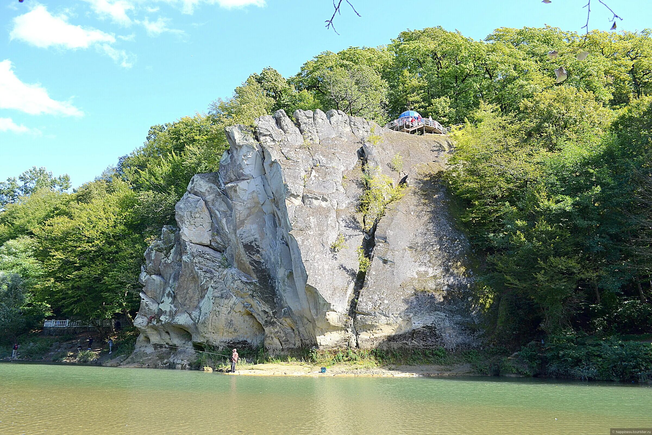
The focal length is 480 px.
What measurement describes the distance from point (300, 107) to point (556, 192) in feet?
74.2

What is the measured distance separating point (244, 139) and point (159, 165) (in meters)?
18.3

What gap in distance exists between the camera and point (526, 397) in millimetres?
13781

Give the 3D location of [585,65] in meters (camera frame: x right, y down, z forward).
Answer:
(19.36, -11.35, 35.69)

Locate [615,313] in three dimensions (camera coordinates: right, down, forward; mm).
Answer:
(12788, 4255, 21156)

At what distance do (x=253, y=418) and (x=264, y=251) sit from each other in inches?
649

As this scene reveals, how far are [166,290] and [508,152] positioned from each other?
2209 cm

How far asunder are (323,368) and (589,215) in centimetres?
1339

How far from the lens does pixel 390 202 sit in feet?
88.7

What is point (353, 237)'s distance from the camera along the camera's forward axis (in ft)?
83.4

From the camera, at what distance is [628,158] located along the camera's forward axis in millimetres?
20656

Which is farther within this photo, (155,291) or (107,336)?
(107,336)

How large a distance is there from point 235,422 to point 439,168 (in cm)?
2332

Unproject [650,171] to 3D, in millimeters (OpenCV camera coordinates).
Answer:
(13108, -1869, 19328)

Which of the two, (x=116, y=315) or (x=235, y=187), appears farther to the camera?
(x=116, y=315)

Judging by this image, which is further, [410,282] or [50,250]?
[50,250]

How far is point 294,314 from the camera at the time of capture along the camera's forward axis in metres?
24.8

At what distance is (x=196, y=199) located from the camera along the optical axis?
2956cm

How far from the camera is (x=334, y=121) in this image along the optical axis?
29.6m

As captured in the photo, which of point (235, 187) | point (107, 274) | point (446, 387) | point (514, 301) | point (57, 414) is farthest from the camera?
point (107, 274)

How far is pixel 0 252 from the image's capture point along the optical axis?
42656 millimetres

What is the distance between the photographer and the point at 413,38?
47.7 m

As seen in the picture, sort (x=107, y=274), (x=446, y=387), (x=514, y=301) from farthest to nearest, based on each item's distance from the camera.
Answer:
(x=107, y=274) > (x=514, y=301) > (x=446, y=387)
